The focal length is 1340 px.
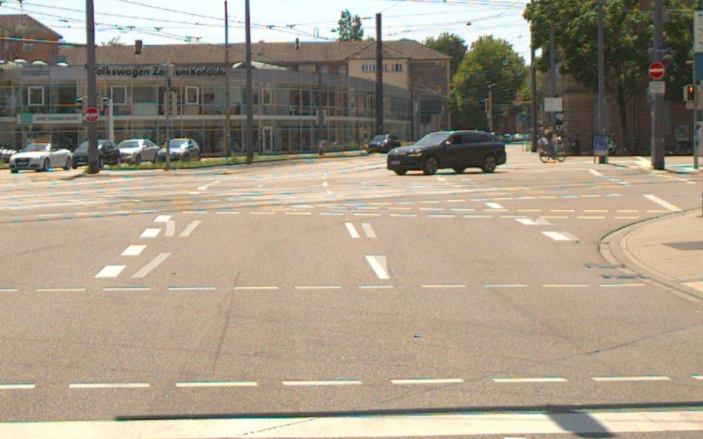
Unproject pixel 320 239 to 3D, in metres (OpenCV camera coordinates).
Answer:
(-0.49, 0.29, 21.20)

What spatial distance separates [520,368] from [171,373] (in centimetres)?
241

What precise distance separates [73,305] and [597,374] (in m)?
5.62

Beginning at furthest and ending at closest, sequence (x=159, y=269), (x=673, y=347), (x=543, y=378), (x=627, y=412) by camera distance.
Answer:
1. (x=159, y=269)
2. (x=673, y=347)
3. (x=543, y=378)
4. (x=627, y=412)

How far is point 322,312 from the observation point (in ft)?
41.0

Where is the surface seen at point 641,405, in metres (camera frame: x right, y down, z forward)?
(1.74, 1.07, 8.24)

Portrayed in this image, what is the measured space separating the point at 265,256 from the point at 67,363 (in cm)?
918

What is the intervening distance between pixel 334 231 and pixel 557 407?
1475cm

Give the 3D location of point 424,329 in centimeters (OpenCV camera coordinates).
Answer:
(60, 88, 1134)

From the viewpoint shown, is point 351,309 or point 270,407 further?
point 351,309

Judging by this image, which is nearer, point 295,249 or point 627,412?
point 627,412

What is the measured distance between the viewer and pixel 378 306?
1303 centimetres

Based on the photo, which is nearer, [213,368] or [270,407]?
[270,407]

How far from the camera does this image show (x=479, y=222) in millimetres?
24578

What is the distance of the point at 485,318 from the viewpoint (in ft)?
40.0

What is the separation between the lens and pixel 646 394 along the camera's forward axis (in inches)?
333

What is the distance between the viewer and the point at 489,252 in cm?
1922

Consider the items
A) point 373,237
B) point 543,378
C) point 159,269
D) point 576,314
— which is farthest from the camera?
point 373,237

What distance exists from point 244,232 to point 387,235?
7.85 feet

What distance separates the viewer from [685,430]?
752 centimetres

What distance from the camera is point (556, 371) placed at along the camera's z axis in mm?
9356

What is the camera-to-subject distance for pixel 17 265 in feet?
55.9

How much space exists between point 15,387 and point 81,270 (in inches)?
322
